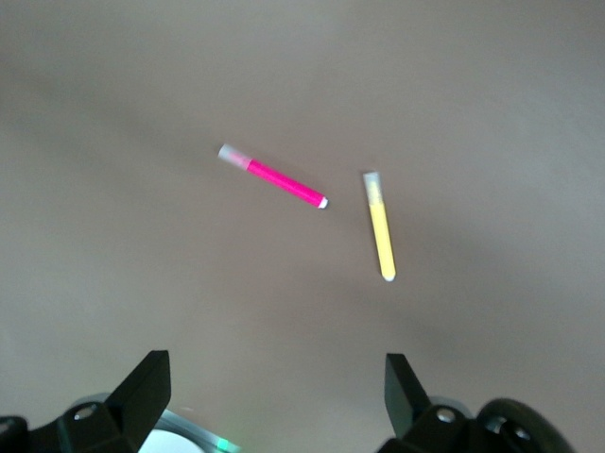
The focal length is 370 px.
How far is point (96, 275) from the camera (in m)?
0.500
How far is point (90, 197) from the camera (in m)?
0.457
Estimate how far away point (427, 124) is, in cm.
37.6
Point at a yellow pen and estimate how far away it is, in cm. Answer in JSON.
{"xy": [371, 178], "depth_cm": 39.9}
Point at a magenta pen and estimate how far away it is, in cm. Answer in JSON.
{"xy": [228, 153], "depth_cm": 41.3}
